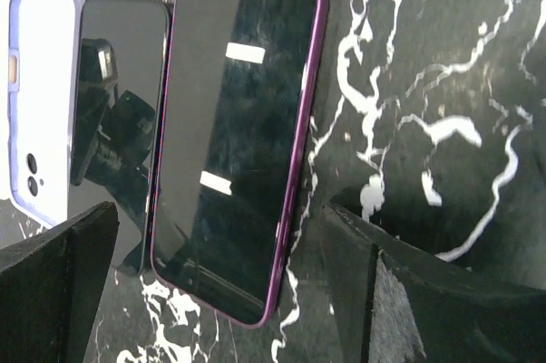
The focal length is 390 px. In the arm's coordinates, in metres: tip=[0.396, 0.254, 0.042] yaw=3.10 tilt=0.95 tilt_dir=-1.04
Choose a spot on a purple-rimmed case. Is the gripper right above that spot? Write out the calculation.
Purple-rimmed case: at (320, 12)
Spot straight below the gripper: (249, 201)
Error right in the picture ≈ 0.030 m
Error up in the picture ≈ 0.073 m
Picture right, in the arm's axes = (cos(yaw), sin(yaw)) = (cos(3.10), sin(3.10)) = (-0.999, 0.042)
Picture up, in the arm's axes = (-sin(yaw), cos(yaw)) = (-0.042, -0.999)
Move = error right * picture right + error up * picture up = 0.030 * (-0.999, 0.042) + 0.073 * (-0.042, -0.999) = (-0.033, -0.072) m
Goal = tip + move = (0.396, 0.254) + (-0.033, -0.072) = (0.363, 0.182) m
Distance to move = sqrt((-0.033)^2 + (-0.072)^2) = 0.079 m
Lined up (within 0.02 m)? 0.079 >= 0.02, so no
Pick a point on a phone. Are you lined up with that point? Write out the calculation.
Phone: at (248, 16)
Spot straight below the gripper: (249, 201)
Error right in the picture ≈ -0.001 m
Error up in the picture ≈ 0.076 m
Picture right, in the arm's axes = (cos(yaw), sin(yaw)) = (cos(3.10), sin(3.10)) = (-0.999, 0.042)
Picture up, in the arm's axes = (-sin(yaw), cos(yaw)) = (-0.042, -0.999)
Move = error right * picture right + error up * picture up = -0.001 * (-0.999, 0.042) + 0.076 * (-0.042, -0.999) = (-0.002, -0.076) m
Goal = tip + move = (0.396, 0.254) + (-0.002, -0.076) = (0.394, 0.178) m
Distance to move = sqrt((-0.002)^2 + (-0.076)^2) = 0.076 m
Lined up (within 0.02 m)? 0.076 >= 0.02, so no
